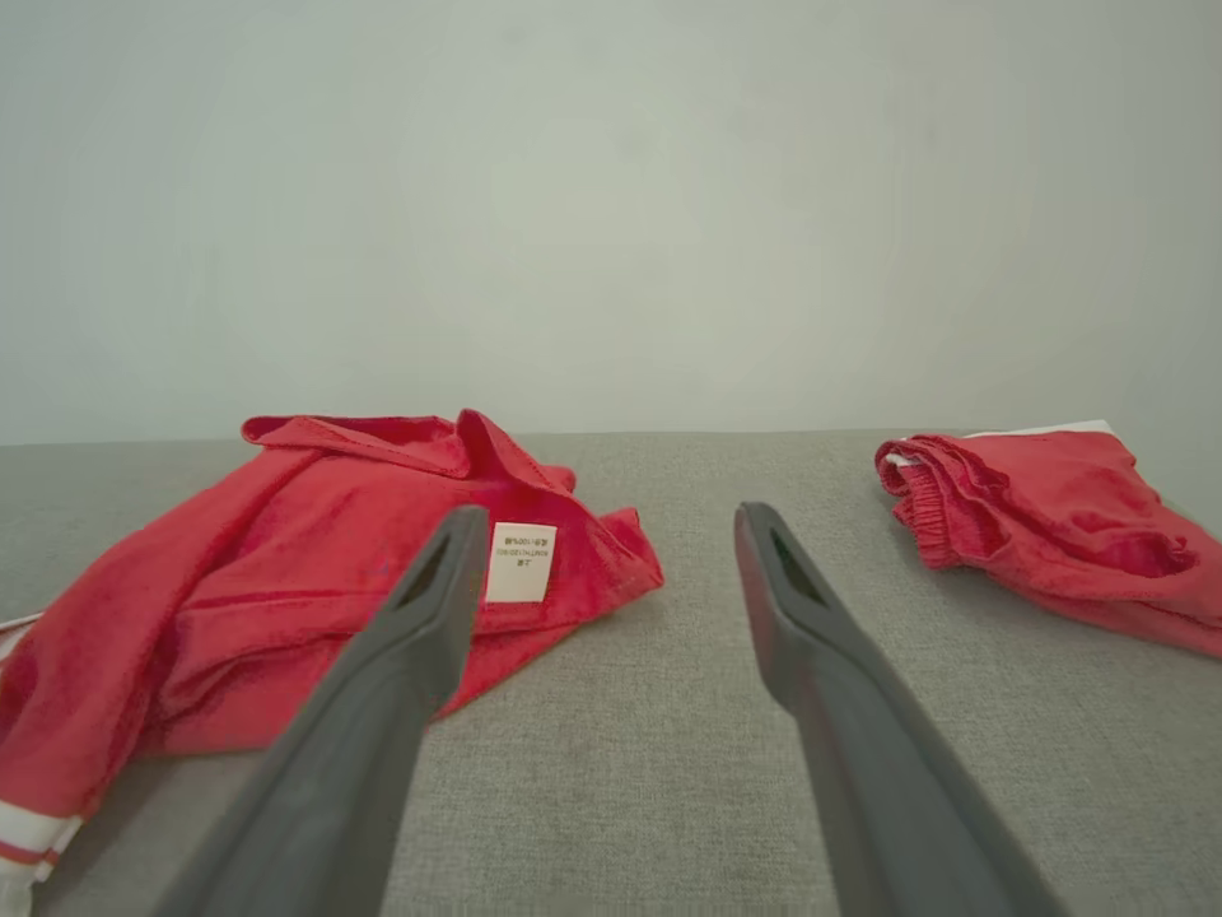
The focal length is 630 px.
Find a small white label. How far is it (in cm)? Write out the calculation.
Pixel: (522, 543)
Opposite edges: (515, 601), (525, 524)
Apparent size = sqrt((525 - 515)^2 + (601 - 524)^2) = 78 px
Real size ≈ 3.2 cm
Depth = focal length * real size / apparent size = 630 * 3.2 / 78 = 25.8 cm
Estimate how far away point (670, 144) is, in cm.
53.9
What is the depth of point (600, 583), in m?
0.260
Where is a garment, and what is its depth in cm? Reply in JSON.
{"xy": [1031, 507], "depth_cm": 26.6}
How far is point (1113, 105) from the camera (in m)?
0.505
